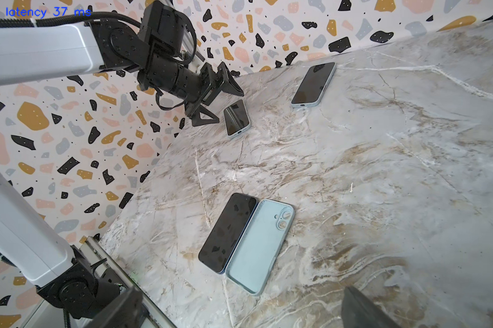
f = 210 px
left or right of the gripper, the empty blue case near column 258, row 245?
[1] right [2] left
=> 1
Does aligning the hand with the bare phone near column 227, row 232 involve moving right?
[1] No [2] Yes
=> 1
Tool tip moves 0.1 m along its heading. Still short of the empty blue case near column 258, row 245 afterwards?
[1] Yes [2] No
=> 1
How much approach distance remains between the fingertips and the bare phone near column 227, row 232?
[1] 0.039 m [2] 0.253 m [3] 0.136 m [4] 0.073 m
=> 2
